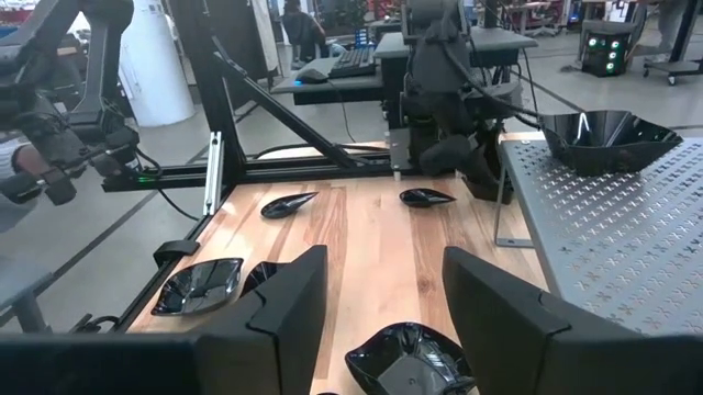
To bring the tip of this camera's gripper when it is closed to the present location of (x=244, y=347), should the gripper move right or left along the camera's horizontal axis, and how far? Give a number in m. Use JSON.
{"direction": "left", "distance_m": 0.025}

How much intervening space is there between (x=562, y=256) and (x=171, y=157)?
3131 mm

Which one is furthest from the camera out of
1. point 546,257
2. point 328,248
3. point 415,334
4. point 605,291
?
point 328,248

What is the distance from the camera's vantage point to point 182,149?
3.03 metres

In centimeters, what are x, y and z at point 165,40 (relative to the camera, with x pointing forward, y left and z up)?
(353.6, 188.6, 158.3)

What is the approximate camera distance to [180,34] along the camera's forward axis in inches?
24.13

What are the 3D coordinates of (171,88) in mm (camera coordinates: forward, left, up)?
(3685, 1893, 1144)

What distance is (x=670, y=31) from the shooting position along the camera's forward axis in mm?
4076

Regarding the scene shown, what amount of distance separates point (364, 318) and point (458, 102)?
0.943ft

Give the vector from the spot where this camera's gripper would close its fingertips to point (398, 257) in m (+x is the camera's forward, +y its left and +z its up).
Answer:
(0.346, -0.046, -0.057)

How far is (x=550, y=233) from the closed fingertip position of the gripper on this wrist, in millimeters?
186

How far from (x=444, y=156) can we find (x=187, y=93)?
405.8cm

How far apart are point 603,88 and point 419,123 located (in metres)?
4.12

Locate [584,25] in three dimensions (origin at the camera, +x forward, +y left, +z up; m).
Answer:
(4.141, -2.702, 2.024)

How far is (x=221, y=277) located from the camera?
0.43 m

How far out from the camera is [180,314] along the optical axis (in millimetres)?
383

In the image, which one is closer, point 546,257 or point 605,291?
point 605,291

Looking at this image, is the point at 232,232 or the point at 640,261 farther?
the point at 232,232

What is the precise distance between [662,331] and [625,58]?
513.4 centimetres

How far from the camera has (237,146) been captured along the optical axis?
72.0 cm

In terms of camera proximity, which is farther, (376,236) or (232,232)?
(232,232)

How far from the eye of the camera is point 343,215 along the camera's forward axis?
1.840 ft

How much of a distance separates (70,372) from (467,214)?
0.53 meters

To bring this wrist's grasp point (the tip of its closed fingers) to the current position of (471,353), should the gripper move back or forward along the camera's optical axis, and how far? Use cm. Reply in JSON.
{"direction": "back", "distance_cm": 2.3}

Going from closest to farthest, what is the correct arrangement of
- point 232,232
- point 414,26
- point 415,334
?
point 415,334, point 414,26, point 232,232

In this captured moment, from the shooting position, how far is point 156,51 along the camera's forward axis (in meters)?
3.49

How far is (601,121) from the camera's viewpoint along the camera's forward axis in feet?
1.15
